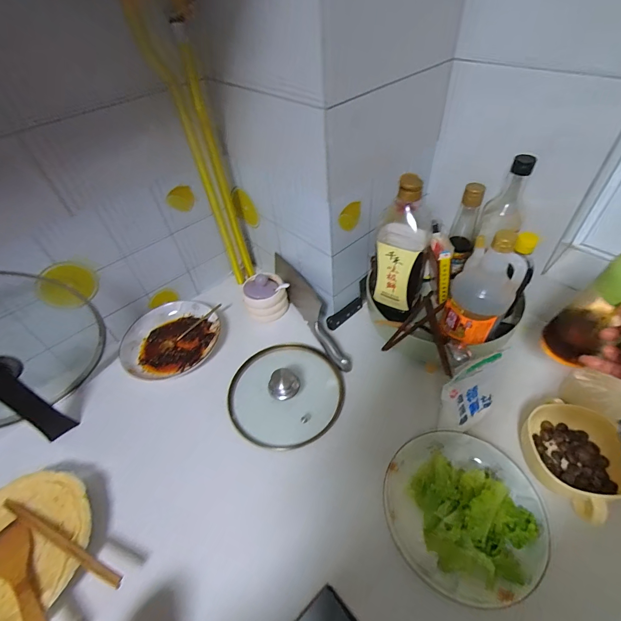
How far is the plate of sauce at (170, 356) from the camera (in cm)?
69.4
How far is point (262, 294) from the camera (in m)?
0.672
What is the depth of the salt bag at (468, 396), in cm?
50.8
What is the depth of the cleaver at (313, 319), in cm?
69.7
